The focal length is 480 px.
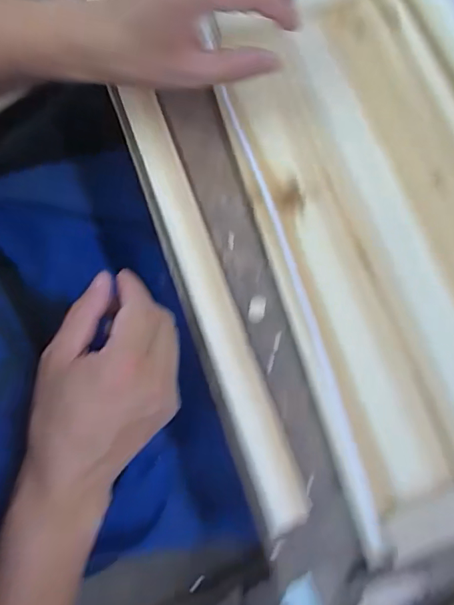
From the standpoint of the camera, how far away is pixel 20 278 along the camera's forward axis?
1.325 ft

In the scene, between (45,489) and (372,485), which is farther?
(372,485)

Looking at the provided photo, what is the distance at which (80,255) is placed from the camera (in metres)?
0.441

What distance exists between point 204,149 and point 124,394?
0.633ft

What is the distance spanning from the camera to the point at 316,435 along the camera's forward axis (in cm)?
36.2

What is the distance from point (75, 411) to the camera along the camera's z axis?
306 millimetres

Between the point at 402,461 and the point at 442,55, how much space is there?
1.028 feet

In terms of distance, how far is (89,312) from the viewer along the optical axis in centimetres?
33.2

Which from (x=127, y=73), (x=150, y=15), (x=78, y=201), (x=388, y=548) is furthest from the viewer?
(x=78, y=201)

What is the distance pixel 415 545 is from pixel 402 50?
36.4 centimetres

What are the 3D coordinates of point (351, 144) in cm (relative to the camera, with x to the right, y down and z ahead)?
(10.1, -13.0, 36.9)

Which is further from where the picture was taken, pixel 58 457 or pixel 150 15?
pixel 58 457

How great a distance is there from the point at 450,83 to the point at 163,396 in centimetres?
32.5

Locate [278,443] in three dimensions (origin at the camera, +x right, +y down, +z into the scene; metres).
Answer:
(0.039, 0.096, 0.362)

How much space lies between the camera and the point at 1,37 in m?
0.314

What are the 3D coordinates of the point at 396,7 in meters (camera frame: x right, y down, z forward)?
(0.142, -0.248, 0.362)

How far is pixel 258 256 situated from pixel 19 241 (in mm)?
224

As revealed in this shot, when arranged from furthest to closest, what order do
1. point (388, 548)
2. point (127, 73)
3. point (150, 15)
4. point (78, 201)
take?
point (78, 201) → point (388, 548) → point (127, 73) → point (150, 15)

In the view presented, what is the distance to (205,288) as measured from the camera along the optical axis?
37.5cm

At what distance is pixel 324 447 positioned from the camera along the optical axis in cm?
36.1

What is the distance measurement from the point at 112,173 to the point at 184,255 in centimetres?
18.1

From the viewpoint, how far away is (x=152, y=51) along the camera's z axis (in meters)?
0.299

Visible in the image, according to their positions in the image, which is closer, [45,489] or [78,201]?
[45,489]
